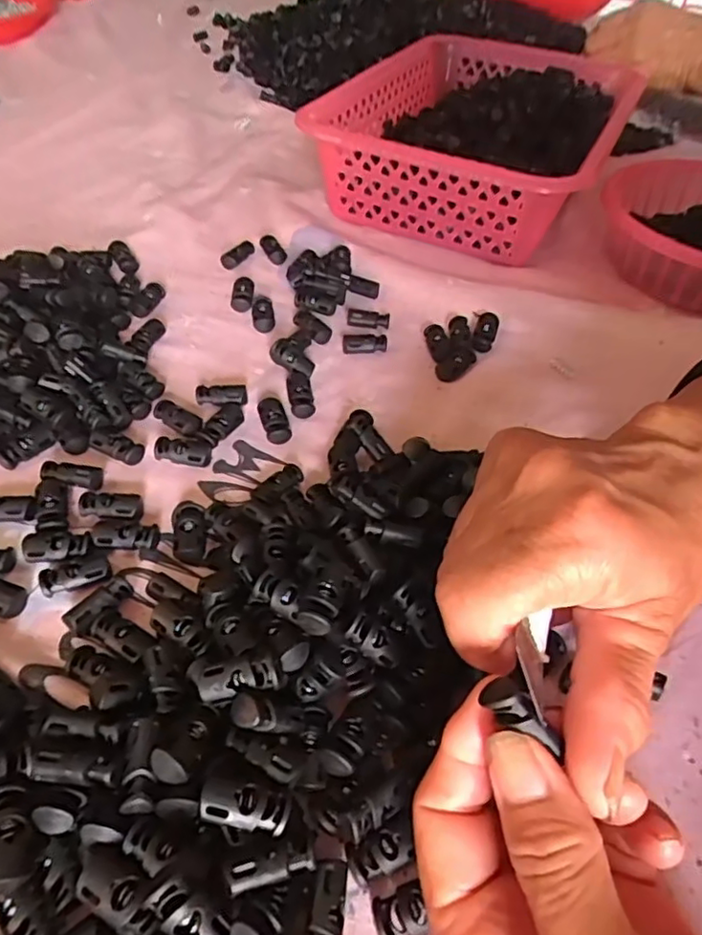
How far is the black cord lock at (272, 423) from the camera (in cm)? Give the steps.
Edges: (265, 397), (283, 444)
Real span ≈ 2.7 cm
Span in pixels = √((283 − 265)² + (444 − 397)²) = 50 px
Focal length ≈ 610 px
Distance from the camera = focal length × real span ÷ span in pixels = 610 × 2.7 ÷ 50 = 32.9 cm
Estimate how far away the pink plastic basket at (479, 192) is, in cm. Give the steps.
Edges: (296, 113), (631, 113)
Real span ≈ 29.2 cm
Span in pixels = 631 − 296 = 335 px
Distance from the camera = focal length × real span ÷ span in pixels = 610 × 29.2 ÷ 335 = 53.2 cm
